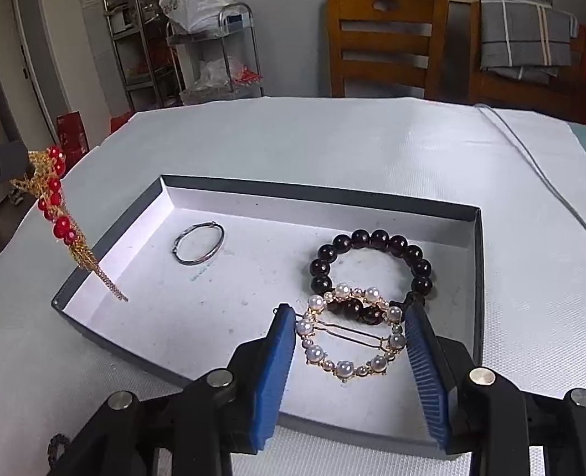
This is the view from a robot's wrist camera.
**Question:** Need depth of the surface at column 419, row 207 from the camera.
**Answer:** 23.7 centimetres

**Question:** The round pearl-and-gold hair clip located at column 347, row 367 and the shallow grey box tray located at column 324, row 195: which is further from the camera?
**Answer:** the shallow grey box tray

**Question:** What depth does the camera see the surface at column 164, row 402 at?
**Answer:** 7.9 centimetres

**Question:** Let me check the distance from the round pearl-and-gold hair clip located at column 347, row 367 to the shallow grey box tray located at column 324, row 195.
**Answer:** 16.5 centimetres

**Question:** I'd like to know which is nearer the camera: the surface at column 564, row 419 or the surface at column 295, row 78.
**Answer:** the surface at column 564, row 419

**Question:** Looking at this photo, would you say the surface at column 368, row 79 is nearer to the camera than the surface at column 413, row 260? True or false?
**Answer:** false

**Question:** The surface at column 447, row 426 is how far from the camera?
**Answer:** 6.2 centimetres

